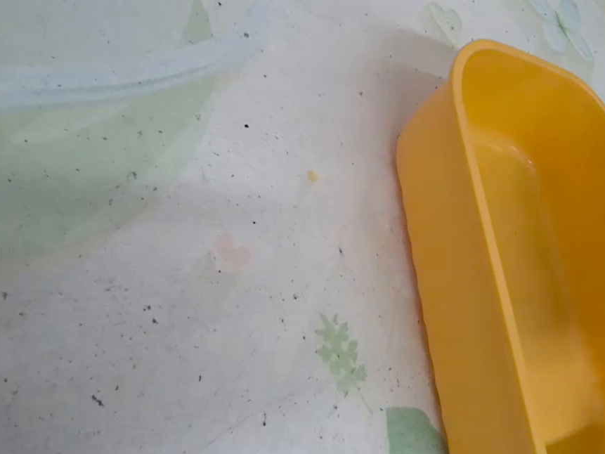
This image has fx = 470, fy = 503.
Q1. depth check: the surface at 175,88 beyond the surface at 7,225? Yes or no?
A1. Yes.

Q2. How far off is the surface at 238,45 from the surface at 368,10 (m)?
A2. About 0.11 m.

Q3. If you measured straight from the surface at 327,69 to the surface at 175,88 with a ruler, what would you get (m)?
A3. About 0.09 m.

Q4. Depth of the surface at 368,10 from the viewer (m)?
A4. About 0.31 m.

